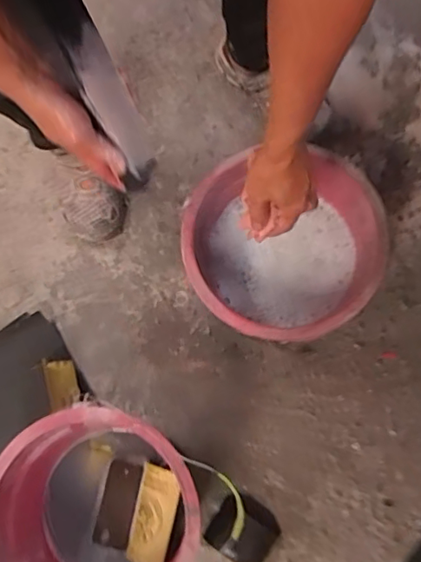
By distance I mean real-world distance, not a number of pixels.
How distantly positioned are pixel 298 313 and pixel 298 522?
34.5 cm

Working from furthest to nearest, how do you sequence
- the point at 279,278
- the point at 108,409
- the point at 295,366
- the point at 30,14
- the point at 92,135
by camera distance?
the point at 295,366
the point at 279,278
the point at 108,409
the point at 92,135
the point at 30,14

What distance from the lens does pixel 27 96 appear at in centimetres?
49.3

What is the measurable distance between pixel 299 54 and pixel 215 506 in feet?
2.292

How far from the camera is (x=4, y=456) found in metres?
0.705

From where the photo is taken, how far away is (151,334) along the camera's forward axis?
968mm

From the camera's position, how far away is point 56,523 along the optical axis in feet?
2.711

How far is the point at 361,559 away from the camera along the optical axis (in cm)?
84.6

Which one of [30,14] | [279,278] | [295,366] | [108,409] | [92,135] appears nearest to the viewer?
[30,14]

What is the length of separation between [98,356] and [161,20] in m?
0.666

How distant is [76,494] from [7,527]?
0.386 ft

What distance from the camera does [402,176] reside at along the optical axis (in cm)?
95.1

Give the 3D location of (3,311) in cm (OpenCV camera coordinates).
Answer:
(-36.5, 5.5, 97.8)

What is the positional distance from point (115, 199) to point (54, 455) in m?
0.444

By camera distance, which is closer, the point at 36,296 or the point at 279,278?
the point at 279,278

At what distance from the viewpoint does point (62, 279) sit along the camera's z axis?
0.976 m

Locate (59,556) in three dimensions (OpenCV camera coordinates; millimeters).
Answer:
(-218, 401, 794)

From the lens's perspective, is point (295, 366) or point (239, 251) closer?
point (239, 251)

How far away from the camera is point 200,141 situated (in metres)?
1.016

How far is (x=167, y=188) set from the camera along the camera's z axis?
997 mm

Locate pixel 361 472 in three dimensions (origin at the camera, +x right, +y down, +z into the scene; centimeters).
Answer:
(24.7, 31.2, 87.1)

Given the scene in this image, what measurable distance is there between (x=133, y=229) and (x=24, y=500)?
47.1 centimetres
